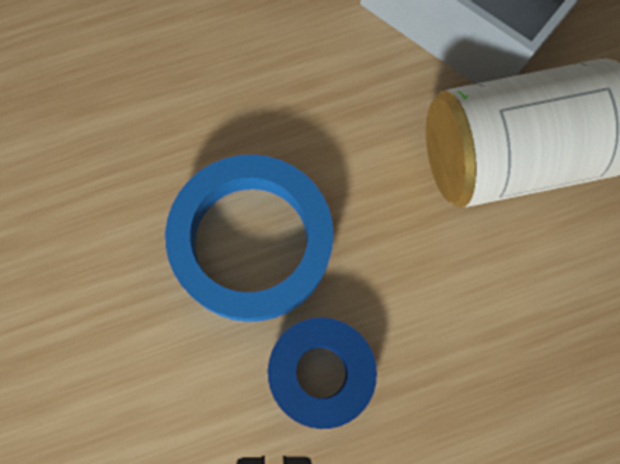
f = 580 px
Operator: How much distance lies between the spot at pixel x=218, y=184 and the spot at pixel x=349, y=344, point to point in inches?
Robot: ~5.2 inches.
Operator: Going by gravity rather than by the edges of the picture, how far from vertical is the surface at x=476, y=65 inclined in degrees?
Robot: ~0 deg.
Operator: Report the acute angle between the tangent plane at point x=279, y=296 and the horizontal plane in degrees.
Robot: ~0 deg.
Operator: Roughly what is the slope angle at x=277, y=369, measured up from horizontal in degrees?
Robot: ~0 deg.
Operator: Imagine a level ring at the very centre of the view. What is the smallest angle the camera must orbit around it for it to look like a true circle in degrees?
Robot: ~15 deg.
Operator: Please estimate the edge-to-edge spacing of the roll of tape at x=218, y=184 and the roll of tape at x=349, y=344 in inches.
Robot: ~0.4 inches.
